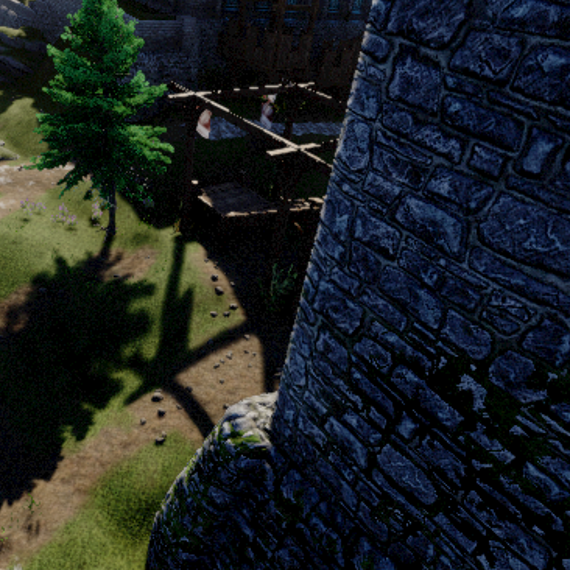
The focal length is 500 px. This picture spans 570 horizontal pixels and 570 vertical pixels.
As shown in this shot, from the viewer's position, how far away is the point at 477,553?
6.29m

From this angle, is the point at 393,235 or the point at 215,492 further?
the point at 215,492

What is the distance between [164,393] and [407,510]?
418 inches

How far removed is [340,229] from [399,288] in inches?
40.9

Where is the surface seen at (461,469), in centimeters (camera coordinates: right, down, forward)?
(197, 208, 608)

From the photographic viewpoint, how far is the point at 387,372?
21.3 feet

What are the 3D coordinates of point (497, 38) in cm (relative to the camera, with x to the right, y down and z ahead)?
(179, -212, 436)

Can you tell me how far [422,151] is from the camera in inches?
204

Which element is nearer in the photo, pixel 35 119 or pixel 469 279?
pixel 469 279

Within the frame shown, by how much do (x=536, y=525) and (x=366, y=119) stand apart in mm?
4593

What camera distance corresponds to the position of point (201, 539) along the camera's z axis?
10057mm

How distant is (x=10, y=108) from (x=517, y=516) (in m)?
39.4

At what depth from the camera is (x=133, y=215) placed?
79.1 ft

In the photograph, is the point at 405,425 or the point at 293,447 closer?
the point at 405,425

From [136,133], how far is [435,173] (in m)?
15.8

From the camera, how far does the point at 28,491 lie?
501 inches

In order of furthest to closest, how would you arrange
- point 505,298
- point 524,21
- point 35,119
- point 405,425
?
point 35,119, point 405,425, point 505,298, point 524,21

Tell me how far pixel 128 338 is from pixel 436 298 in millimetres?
14504

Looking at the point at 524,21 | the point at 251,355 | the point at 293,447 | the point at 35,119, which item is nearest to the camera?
the point at 524,21

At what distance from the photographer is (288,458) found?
8.73 meters

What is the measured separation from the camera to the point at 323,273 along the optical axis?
6.80 m

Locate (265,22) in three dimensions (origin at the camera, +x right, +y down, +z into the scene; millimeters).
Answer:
(-1610, -20435, 37598)

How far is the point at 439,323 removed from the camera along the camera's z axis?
5680 millimetres
